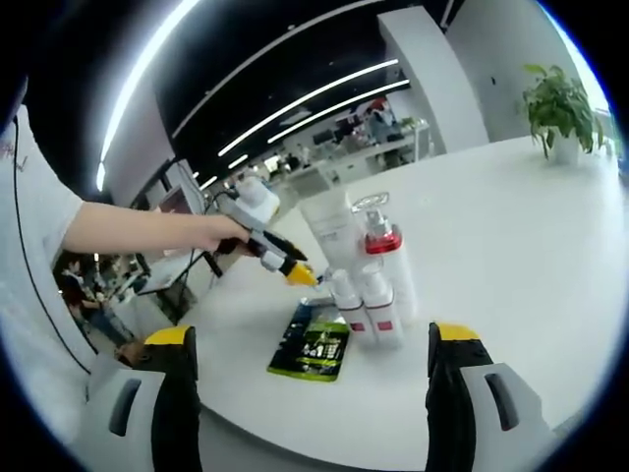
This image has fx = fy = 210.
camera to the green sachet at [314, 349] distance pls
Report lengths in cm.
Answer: 26.0 centimetres or so.
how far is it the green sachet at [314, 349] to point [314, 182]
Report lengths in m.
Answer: I get 2.001 metres.
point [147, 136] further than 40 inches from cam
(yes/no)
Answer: No
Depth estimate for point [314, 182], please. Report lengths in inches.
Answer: Its depth is about 83.7 inches.
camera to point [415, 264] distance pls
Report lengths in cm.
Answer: 32.6 centimetres or so.
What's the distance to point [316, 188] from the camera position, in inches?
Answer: 84.8 inches or so.
